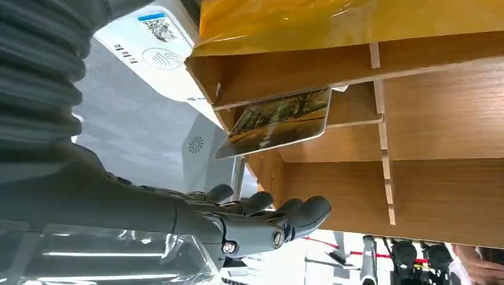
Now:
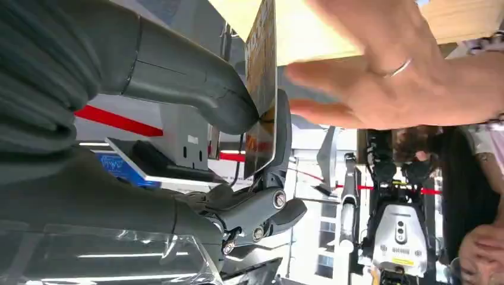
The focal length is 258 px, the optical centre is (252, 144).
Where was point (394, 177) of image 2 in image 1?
[415, 259]
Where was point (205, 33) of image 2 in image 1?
hidden
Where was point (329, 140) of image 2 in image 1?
hidden
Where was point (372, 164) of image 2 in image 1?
[391, 243]
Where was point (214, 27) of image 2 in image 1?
hidden
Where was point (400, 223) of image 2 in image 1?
out of view
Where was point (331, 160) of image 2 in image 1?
hidden
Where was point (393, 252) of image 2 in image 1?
out of view
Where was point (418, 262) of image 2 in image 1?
out of view
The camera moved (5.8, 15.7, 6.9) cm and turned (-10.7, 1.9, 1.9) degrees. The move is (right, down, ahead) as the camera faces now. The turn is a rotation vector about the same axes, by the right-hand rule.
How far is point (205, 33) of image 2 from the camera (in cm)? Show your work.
Match in image 1: hidden, so can't triangulate
Depth ≈ 119.5 cm
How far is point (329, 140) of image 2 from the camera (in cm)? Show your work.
Match in image 1: hidden, so can't triangulate
Depth ≈ 337.5 cm
